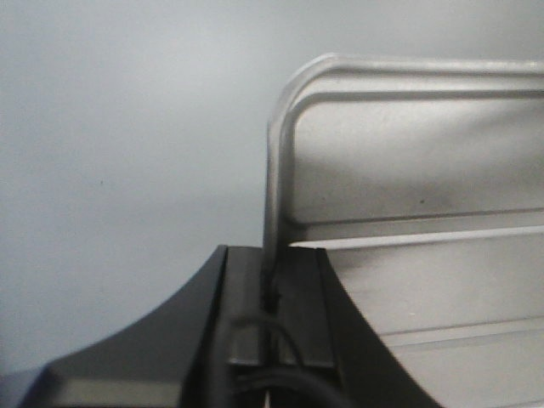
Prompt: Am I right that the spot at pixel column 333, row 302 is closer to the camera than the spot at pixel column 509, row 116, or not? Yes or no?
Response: Yes

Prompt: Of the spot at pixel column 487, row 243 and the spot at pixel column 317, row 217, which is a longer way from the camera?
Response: The spot at pixel column 487, row 243

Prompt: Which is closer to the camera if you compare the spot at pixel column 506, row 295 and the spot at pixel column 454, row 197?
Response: The spot at pixel column 454, row 197

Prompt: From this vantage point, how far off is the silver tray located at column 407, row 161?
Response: 6.1 inches

